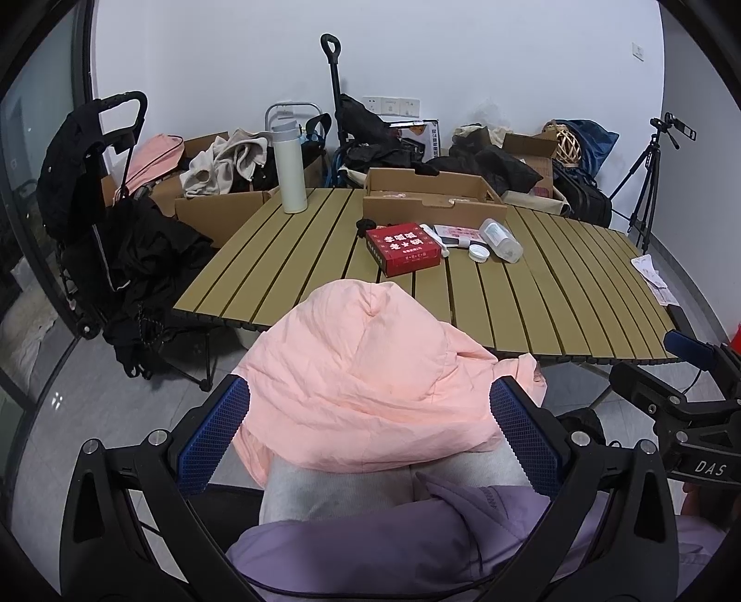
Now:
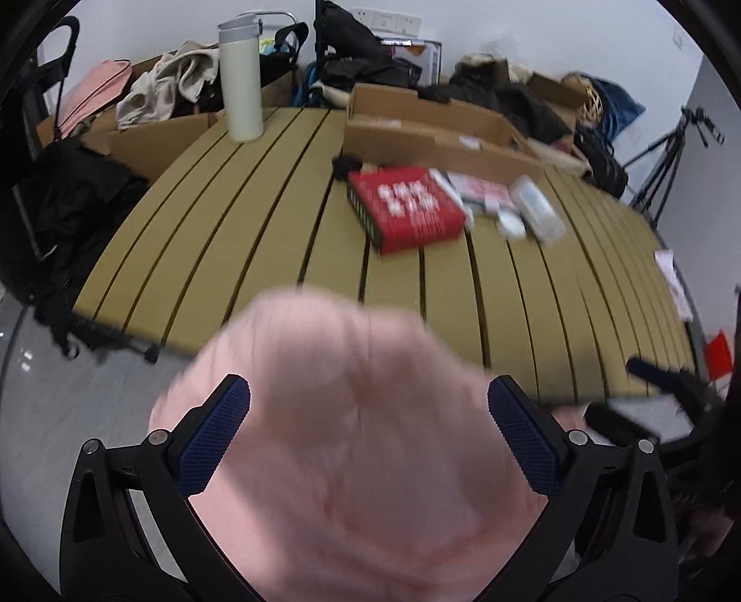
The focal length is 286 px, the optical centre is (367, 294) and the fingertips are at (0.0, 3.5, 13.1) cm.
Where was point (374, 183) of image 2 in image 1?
[383, 235]
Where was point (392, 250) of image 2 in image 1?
[394, 274]
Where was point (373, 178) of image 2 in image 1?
[382, 232]
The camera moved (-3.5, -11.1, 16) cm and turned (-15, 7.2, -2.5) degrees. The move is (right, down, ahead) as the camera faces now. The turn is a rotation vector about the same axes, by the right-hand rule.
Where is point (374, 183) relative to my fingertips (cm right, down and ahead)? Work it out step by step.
In image 1: (383, 235)
Lens distortion: too large to triangulate
Depth by eye ~ 30.4 cm
Right of the camera ~ 0.8 cm
Down from the camera ~ -12.5 cm
From the fingertips = (right, down, depth) - fingertips = (0.8, -12.5, 30.4) - (0.0, 3.5, 13.1) = (0.8, -16.0, 17.3) cm
Between the fingers? no
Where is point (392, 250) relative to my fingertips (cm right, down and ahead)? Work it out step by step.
In image 1: (394, 274)
Lens distortion: small
Corrected for the turn = (394, 274) rotated by (15, -7.2, 2.5) degrees = (361, 196)
Parallax in y = 196 - 250 = -54 px
Pixels from centre = 196 - 294 = -98 px
Depth = (focal length * move down - pixels from centre * move ahead) / parallax = (286 * (-11.1) - (-98) * 16) / (-54) = (-3174.6 - (-1568)) / (-54) = -1606.6 / (-54) = 29.8 cm
Right of the camera = (x - centre x) * depth / focal length = (392 - 367) * 29.8 / 286 = 2.6 cm
Down from the camera = (y - centre y) * depth / focal length = (250 - 294) * 29.8 / 286 = -4.6 cm
From the fingertips = (right, down, depth) - fingertips = (2.6, -4.6, 29.8) - (0.0, 3.5, 13.1) = (2.6, -8.1, 16.7) cm
Between the fingers? no
